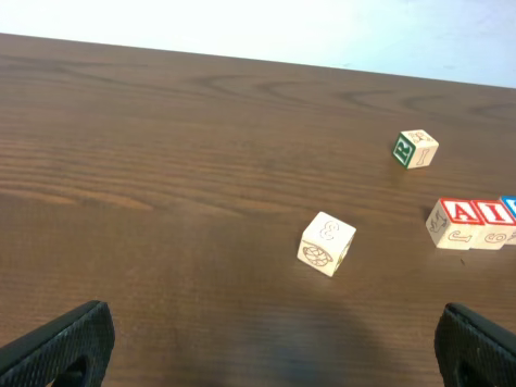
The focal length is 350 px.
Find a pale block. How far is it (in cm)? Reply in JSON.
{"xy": [454, 222], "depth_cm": 27.8}
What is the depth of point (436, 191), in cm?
35.4
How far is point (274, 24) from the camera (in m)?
0.559
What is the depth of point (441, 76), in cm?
61.0
